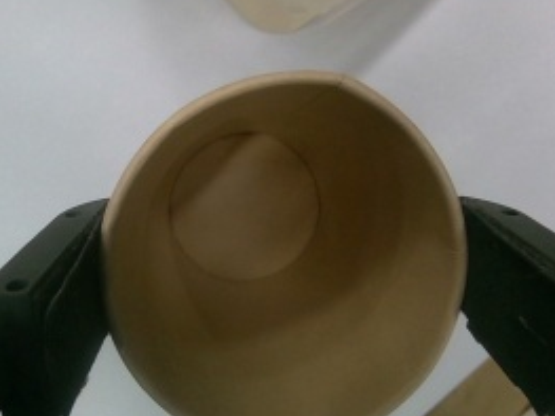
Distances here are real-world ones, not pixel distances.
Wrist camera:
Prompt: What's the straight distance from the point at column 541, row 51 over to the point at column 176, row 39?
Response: 0.220m

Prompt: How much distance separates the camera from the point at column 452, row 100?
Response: 0.283m

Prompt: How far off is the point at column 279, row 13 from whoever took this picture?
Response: 0.211m

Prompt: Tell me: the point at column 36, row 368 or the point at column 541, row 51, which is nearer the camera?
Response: the point at column 36, row 368

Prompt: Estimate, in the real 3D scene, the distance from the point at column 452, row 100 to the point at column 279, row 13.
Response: 0.129m

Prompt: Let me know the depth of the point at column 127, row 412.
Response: 0.274m

